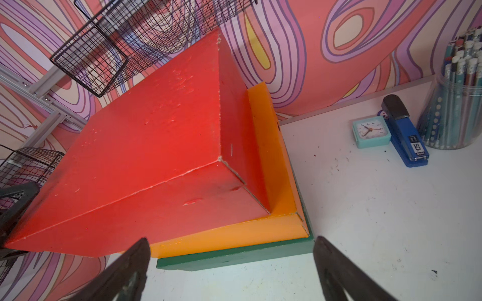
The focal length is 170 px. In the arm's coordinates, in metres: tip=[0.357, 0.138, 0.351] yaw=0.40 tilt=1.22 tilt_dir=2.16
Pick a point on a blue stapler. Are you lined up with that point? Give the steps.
Blue stapler: at (410, 148)
Going straight down, the gripper lands at: (313, 289)
Gap right in the picture ≈ 0.251 m
Gap up in the picture ≈ 0.206 m
Picture right, in the arm's axes = (cos(yaw), sin(yaw)) = (cos(0.40), sin(0.40)) = (0.921, 0.389)
Picture up, in the arm's axes = (-sin(yaw), cos(yaw)) = (-0.389, 0.921)
Move = gap right × picture right + gap up × picture up = 0.251 × (0.921, 0.389) + 0.206 × (-0.389, 0.921) = (0.151, 0.287) m
New position = tip + move = (0.357, 0.138) + (0.151, 0.287) = (0.508, 0.425) m
Distance to move = √(0.151² + 0.287²) = 0.324 m
Lined up (within 0.02 m)? 0.324 ≥ 0.02, so no
